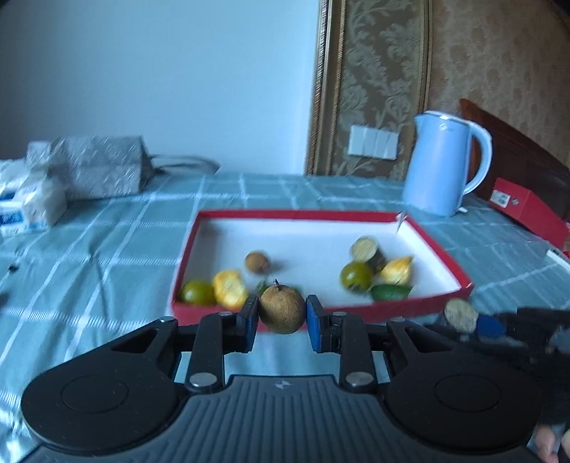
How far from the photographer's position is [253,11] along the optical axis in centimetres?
54.3

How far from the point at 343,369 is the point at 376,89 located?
2.693ft

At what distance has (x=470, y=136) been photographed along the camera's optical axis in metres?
0.465

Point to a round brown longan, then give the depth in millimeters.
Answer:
[281, 309], 139 millimeters

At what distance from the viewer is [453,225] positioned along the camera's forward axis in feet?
1.592

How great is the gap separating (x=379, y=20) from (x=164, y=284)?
0.878 m

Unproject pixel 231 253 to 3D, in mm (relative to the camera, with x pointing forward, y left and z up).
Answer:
(320, 62, -20)

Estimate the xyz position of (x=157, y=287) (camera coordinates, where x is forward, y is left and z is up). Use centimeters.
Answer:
(25.6, 13.1, -5.3)

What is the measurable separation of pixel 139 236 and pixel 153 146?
1.495 feet

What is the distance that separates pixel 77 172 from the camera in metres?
0.406

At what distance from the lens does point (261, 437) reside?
42 millimetres

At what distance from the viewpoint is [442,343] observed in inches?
2.79

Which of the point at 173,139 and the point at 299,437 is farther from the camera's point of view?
the point at 173,139

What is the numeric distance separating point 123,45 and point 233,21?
32.9 centimetres

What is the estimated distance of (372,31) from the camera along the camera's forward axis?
1.919 feet

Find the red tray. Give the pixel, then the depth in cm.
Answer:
(369, 312), 21.6 cm

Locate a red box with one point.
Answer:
(527, 210)

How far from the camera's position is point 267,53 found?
0.609 m

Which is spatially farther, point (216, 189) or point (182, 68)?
point (182, 68)
